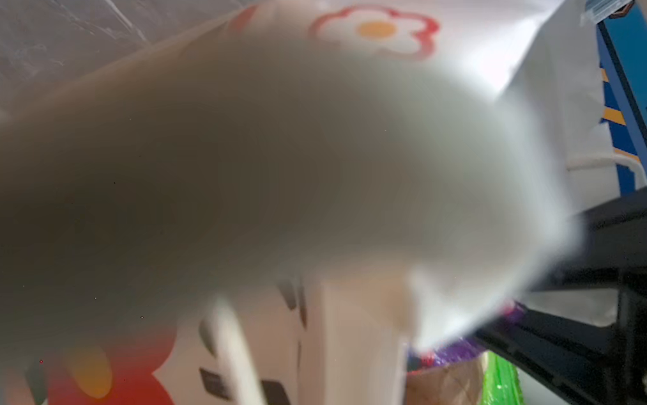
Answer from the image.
Q: The spot at x=591, y=254 is it farther from camera than the spot at x=644, y=91?
A: no
Q: Depth reading at the spot at x=612, y=160? Roughly is fine. Answer in a sentence.
A: In this image, the depth of the spot at x=612, y=160 is roughly 179 mm.
Q: Tell me how far it is between the spot at x=591, y=254 and the spot at x=612, y=160. Roughly is fine. Answer in a sentence.
A: The 3D distance between the spot at x=591, y=254 and the spot at x=612, y=160 comes to 79 mm.
Q: Between the spot at x=501, y=340 and the spot at x=608, y=26, which is nearer the lens? Answer in a sentence.
A: When the spot at x=608, y=26 and the spot at x=501, y=340 are compared by distance to the camera, the closer is the spot at x=501, y=340.
